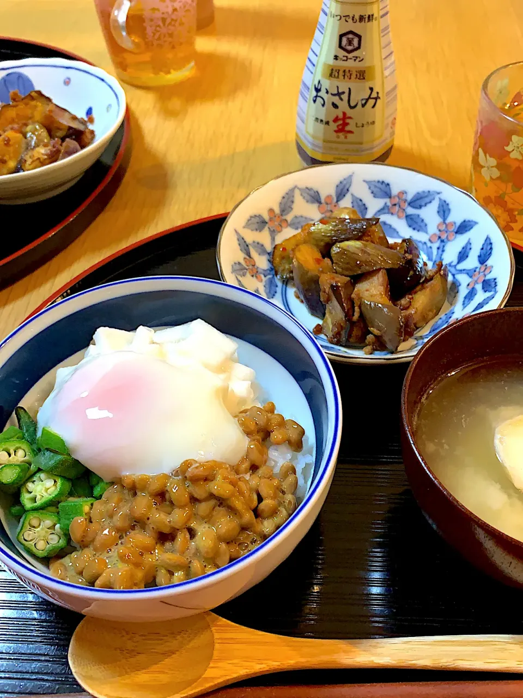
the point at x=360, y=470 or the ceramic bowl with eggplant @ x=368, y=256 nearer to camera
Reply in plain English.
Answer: The point at x=360, y=470 is nearer.
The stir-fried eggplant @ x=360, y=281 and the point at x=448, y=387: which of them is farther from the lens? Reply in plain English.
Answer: Farther: the stir-fried eggplant @ x=360, y=281
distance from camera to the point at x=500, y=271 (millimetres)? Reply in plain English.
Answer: 423 mm from the camera.
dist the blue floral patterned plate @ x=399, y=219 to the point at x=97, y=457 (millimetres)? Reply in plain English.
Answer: Looks like 235 mm.
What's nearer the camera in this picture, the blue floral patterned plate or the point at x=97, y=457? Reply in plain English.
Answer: the point at x=97, y=457
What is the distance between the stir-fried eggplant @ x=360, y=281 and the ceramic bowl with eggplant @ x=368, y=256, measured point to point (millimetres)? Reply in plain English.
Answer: ~13 mm
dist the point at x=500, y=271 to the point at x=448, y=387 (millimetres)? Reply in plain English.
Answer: About 90 mm.
